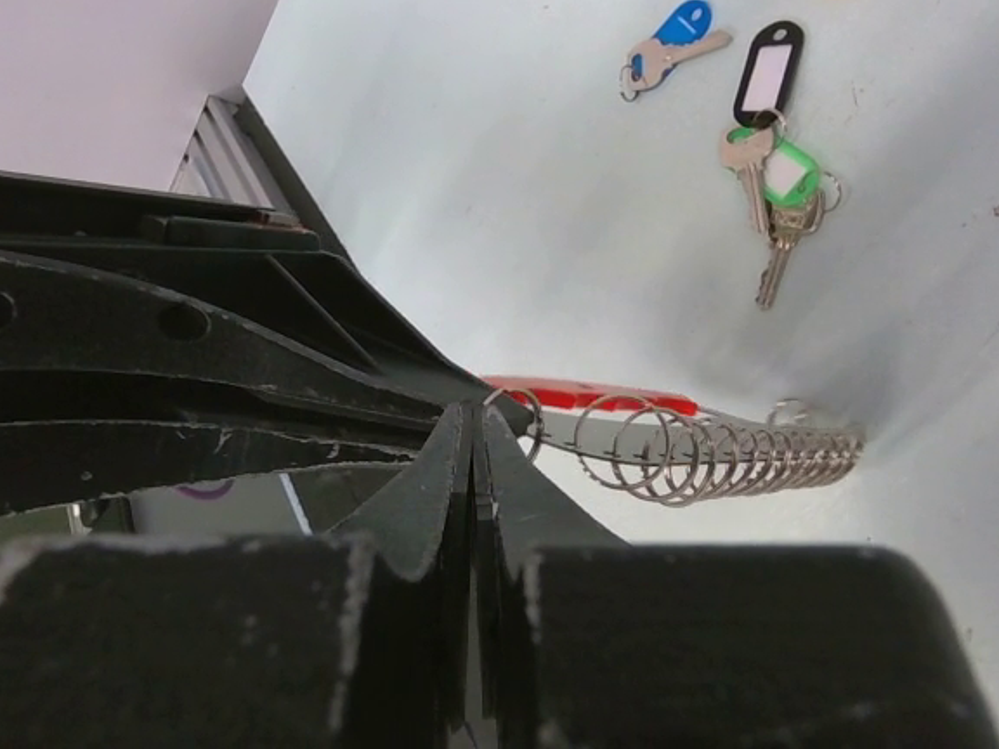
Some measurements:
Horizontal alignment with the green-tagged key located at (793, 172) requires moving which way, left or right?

right

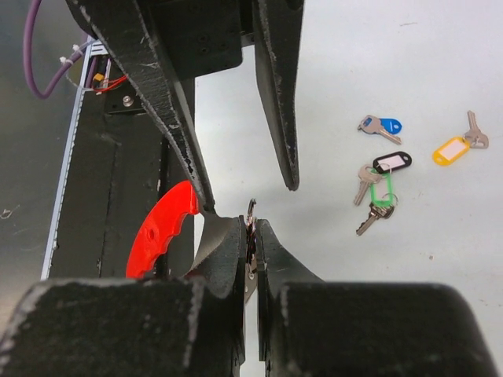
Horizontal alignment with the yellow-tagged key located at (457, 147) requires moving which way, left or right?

right

